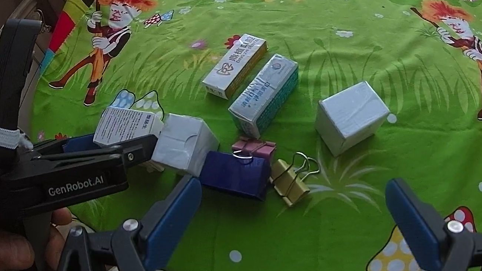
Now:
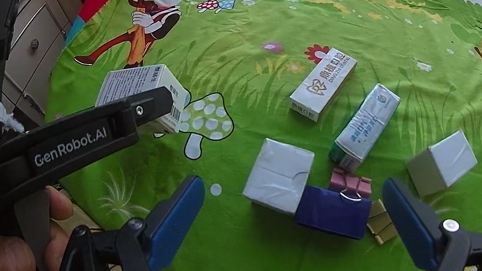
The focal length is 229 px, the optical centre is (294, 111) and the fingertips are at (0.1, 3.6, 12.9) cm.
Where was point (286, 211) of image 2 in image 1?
[181, 169]
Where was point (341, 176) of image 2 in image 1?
[245, 142]
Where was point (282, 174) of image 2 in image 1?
[178, 139]
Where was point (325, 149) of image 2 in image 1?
[233, 121]
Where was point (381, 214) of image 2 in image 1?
[283, 173]
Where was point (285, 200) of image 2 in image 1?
[179, 159]
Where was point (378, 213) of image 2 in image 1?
[280, 173]
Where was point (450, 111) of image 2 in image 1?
[373, 70]
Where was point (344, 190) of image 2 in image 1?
[237, 151]
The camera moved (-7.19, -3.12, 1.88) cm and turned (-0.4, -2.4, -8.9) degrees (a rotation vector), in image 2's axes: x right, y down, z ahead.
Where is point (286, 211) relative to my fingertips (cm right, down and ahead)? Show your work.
Match in image 1: (181, 169)
Lens distortion: too large to triangulate
Depth ≈ 12.1 cm
Right of the camera ≈ -0.4 cm
Down from the camera ≈ 5.7 cm
Offset = (right, down, depth) − fingertips = (-0.4, 5.7, 12.1) − (0.1, 3.6, 12.9) = (-0.5, 2.1, -0.8) cm
If I closed now, would that point be between the fingertips? maybe
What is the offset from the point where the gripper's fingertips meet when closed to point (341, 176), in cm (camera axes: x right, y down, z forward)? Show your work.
Match in image 1: (245, 142)
Lens distortion: small
Without the rotation = (245, 142) rotated by (0.4, 2.4, 8.9) degrees = (251, 133)
Disparity in x = 251 − 341 = -90 px
Pixels from centre = 251 − 294 = -43 px
Depth = (focal length × move right − pixels from centre × move ahead) / disparity = (229 × (-7.19) − (-43) × 1.88) / (-90) = (-1646.51 − (-80.84)) / (-90) = -1565.67 / (-90) = 17.4 cm
Right of the camera ≈ 3.7 cm
Down from the camera ≈ 5.2 cm
Offset = (right, down, depth) − fingertips = (3.7, 5.2, 17.4) − (0.1, 3.6, 12.9) = (3.6, 1.6, 4.5) cm
If I closed now, would that point be between the fingertips? no
